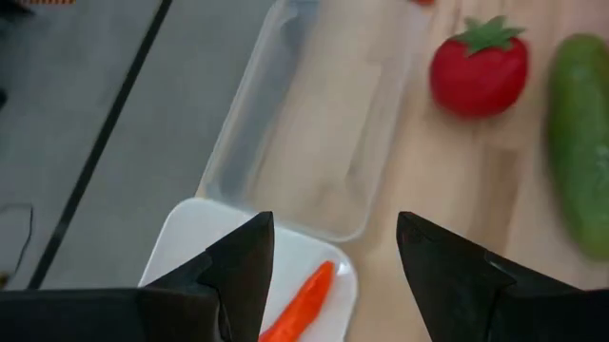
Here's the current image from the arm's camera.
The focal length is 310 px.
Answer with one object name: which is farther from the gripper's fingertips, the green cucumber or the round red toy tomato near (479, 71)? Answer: The green cucumber.
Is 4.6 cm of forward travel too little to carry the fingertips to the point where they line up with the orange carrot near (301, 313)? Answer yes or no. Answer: Yes.
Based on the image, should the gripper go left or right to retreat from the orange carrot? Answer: Right.
